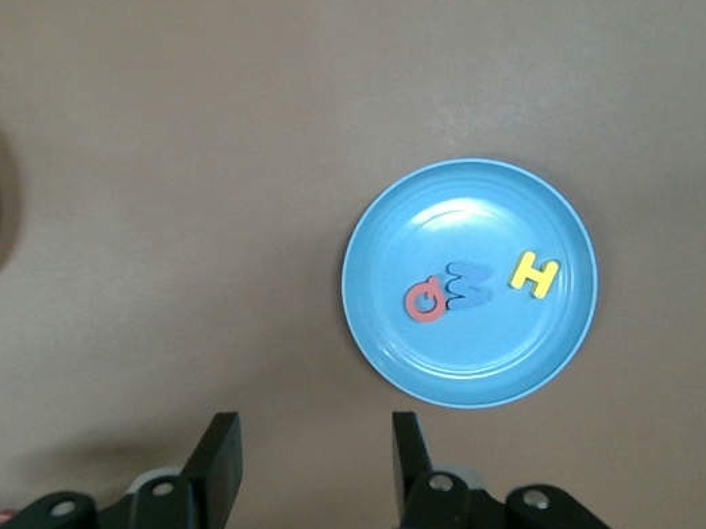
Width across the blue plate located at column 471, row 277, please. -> 19.7 cm
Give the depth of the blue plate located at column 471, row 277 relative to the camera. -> 42.3 cm
